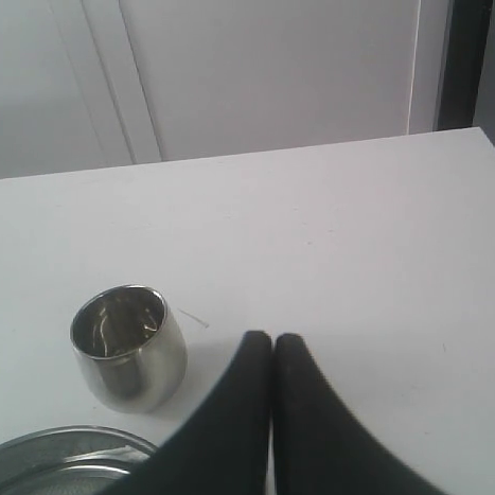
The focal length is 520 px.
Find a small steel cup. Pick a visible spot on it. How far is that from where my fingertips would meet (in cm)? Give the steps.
Where the fingertips would meet: pixel (270, 371), depth ≈ 12.0 cm
Small steel cup: pixel (127, 338), depth ≈ 41.2 cm
Ahead = object depth - fingertip depth = 41.2 - 12.0 = 29.2 cm
Right of the fingertips ≈ -11.4 cm
Down from the fingertips ≈ 5.1 cm
Total distance = sqrt(ahead^2 + right^2 + down^2) = sqrt(29.2^2 + (-11.4)^2 + 5.1^2) = 31.8 cm
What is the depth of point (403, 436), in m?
0.371
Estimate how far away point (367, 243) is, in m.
0.535
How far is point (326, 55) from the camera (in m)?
1.023
